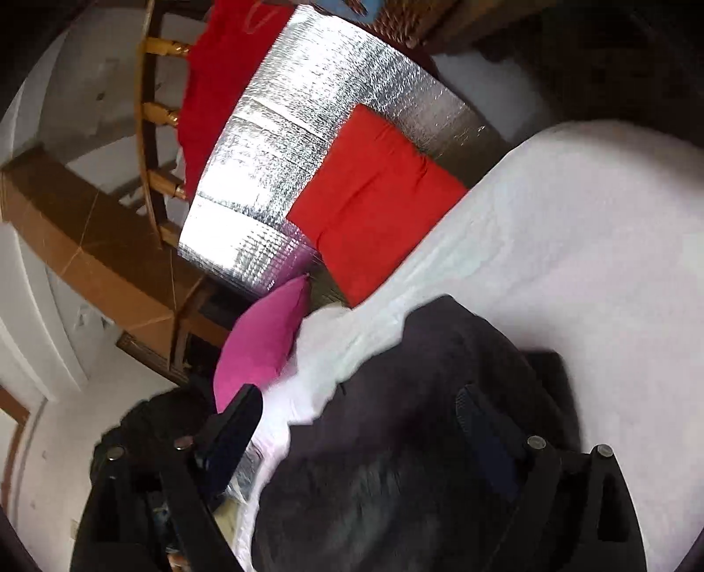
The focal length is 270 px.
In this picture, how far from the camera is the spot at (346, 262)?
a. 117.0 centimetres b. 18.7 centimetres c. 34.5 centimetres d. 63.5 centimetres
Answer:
d.
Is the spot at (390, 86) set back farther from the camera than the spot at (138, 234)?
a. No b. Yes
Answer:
a.
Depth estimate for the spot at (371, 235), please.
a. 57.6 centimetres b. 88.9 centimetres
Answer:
a.
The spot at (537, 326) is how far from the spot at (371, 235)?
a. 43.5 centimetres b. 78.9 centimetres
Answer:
a.
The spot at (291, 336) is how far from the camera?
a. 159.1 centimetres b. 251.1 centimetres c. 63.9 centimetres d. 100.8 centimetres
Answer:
c.
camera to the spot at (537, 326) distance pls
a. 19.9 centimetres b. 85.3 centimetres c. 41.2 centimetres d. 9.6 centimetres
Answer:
a.
